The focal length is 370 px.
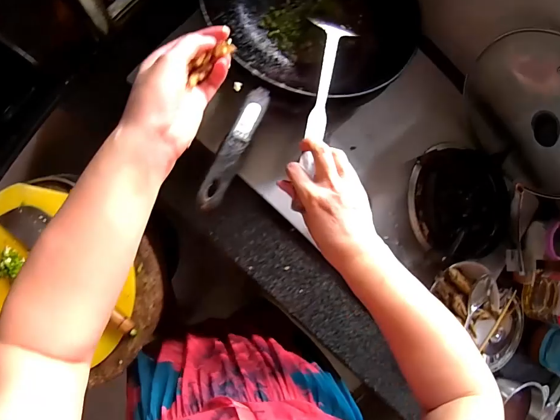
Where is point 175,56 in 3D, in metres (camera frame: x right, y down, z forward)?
(-0.077, -0.123, 0.268)

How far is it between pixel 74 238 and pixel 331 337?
476 millimetres

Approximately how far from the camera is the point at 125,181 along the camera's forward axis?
0.260 m

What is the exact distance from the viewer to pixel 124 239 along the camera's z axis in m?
0.277

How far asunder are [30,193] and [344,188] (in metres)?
0.515

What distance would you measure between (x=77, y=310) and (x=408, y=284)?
311 mm

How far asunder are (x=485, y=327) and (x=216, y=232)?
52.5 cm

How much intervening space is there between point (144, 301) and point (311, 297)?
279 millimetres

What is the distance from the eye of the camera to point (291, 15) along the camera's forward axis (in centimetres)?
54.9

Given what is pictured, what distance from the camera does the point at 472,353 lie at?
330mm

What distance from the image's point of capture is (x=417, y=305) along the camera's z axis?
1.138 feet

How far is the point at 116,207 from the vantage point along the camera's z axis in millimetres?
260

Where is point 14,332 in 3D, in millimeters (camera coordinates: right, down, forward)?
(-205, 94, 224)

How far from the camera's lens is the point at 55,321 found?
9.38 inches

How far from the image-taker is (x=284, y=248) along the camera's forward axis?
0.596m

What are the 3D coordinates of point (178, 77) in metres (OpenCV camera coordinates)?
(-0.075, -0.105, 0.269)

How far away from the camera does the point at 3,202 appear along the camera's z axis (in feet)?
1.715
